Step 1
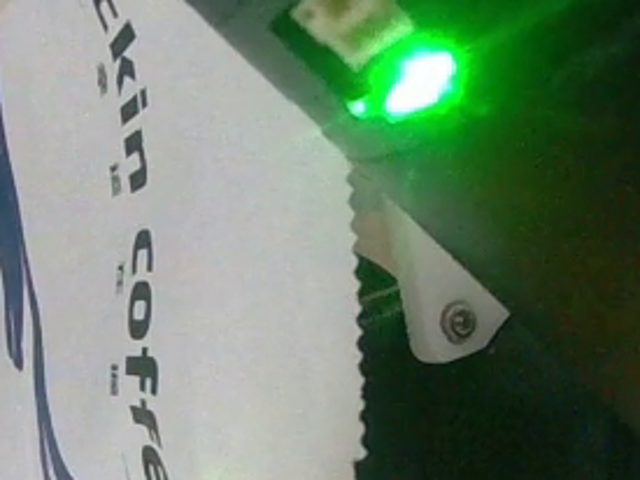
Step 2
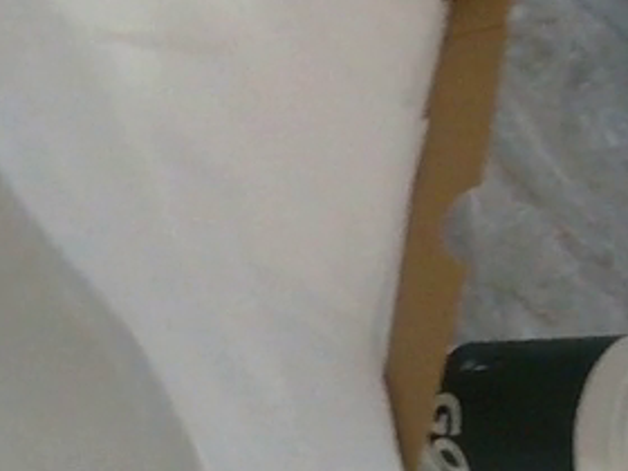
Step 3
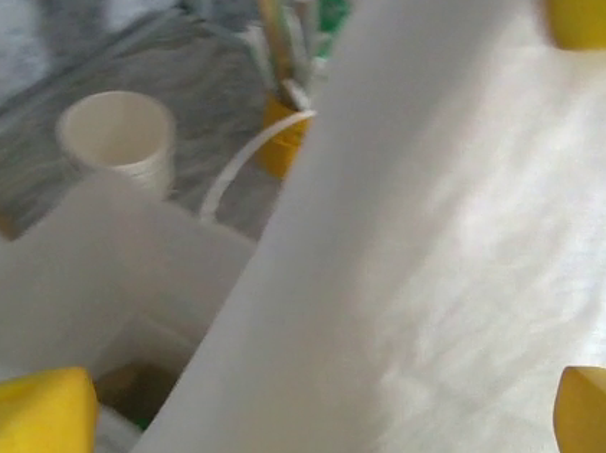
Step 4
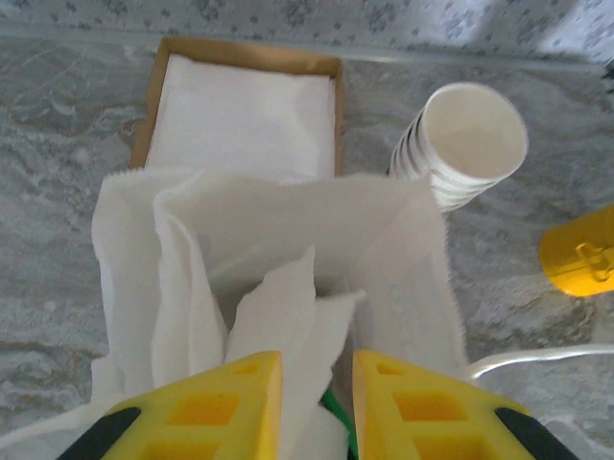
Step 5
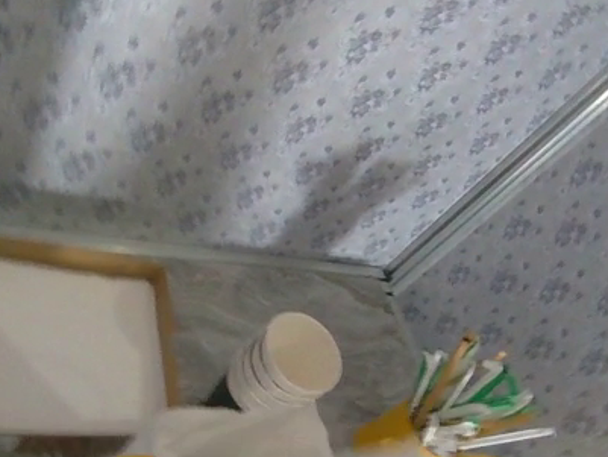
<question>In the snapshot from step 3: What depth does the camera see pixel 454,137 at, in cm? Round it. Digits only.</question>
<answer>10</answer>
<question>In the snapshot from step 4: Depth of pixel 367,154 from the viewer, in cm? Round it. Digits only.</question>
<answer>48</answer>
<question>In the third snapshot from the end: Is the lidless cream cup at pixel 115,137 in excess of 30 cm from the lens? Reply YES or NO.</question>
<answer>YES</answer>
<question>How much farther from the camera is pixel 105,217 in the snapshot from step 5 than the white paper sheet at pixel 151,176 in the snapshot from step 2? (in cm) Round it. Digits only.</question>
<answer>48</answer>
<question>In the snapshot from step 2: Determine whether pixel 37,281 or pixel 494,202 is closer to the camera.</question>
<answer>pixel 37,281</answer>
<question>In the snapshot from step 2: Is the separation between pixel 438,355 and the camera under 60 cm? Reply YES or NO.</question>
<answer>YES</answer>
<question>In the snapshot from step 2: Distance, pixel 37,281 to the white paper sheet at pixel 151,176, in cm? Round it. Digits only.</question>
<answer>6</answer>
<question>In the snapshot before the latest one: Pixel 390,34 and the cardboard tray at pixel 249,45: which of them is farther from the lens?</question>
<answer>pixel 390,34</answer>
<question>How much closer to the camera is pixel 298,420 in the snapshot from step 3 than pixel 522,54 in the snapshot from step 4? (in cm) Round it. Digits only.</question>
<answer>48</answer>
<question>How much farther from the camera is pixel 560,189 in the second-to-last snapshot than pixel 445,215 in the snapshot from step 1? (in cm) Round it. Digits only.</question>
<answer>44</answer>
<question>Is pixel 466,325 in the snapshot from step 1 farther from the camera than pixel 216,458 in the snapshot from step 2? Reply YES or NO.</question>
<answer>NO</answer>
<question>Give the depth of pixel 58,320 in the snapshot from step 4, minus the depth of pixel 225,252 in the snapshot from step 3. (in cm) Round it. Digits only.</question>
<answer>7</answer>
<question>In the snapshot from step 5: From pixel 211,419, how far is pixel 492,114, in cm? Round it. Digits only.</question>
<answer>63</answer>
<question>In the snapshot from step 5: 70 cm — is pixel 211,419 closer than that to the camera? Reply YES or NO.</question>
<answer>YES</answer>
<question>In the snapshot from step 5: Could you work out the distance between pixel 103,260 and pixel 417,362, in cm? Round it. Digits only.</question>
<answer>53</answer>
